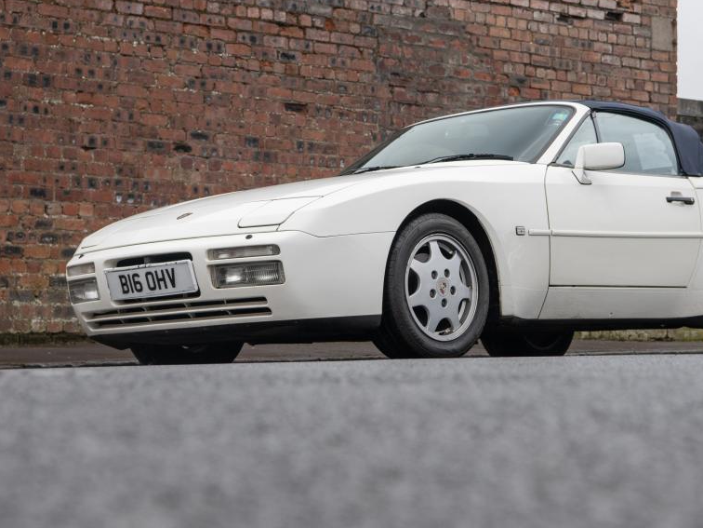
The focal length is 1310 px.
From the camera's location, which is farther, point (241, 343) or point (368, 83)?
point (368, 83)

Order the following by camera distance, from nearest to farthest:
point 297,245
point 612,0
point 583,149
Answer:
point 297,245 < point 583,149 < point 612,0

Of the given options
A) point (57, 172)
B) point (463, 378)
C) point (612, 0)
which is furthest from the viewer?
point (612, 0)

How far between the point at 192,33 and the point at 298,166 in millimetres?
1440

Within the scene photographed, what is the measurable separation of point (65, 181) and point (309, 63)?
243 centimetres

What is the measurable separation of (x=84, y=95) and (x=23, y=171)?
79cm

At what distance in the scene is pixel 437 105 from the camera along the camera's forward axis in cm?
1226

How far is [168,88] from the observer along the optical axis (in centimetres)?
1092

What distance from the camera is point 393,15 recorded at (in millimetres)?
12003

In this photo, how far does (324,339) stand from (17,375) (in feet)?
11.1

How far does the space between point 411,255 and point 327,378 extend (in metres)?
3.21

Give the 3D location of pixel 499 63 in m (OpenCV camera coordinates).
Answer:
(1.44, -1.94, 12.61)

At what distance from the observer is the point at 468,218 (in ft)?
20.4

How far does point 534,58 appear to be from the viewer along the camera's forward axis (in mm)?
12795

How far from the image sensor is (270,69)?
37.3ft

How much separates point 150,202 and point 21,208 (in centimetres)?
103

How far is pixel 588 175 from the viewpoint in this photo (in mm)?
6790

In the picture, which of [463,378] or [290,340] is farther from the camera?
[290,340]

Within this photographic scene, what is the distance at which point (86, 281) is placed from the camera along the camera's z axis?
6.52m

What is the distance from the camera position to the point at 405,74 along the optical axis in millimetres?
12058

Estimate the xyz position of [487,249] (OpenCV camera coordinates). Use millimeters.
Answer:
(654, -71, 6279)

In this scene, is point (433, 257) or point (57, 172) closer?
point (433, 257)

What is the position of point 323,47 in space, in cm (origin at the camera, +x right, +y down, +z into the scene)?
(-25, -191, 1163)
